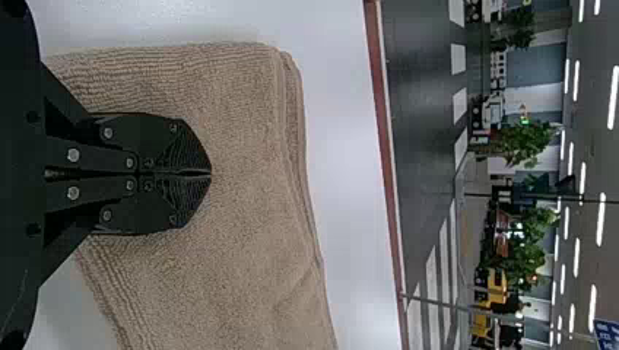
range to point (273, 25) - 24.8 cm.
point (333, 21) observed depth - 32.2 cm.
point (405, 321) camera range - 311.8 cm.
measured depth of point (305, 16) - 28.3 cm.
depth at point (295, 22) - 27.1 cm.
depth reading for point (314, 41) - 29.5 cm.
